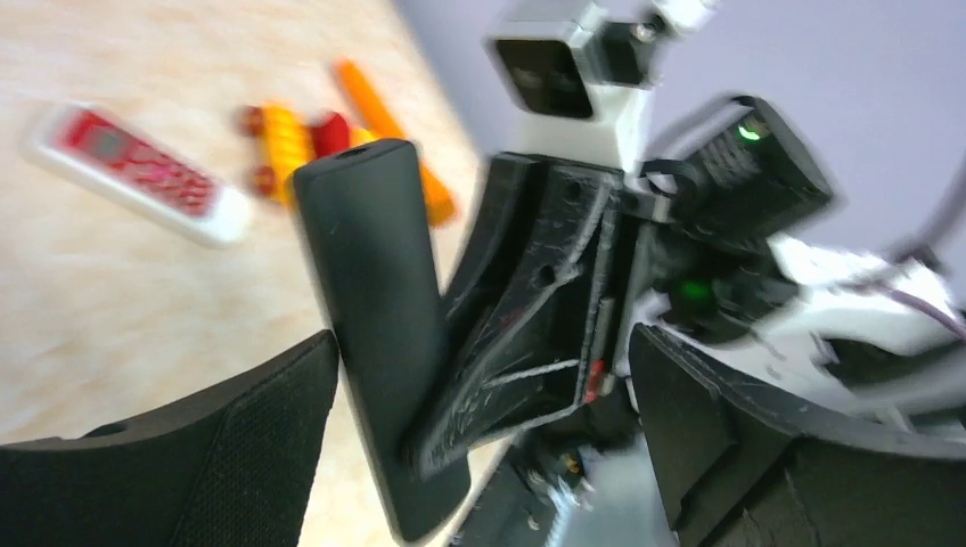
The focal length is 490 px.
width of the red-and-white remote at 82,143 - 53 millimetres
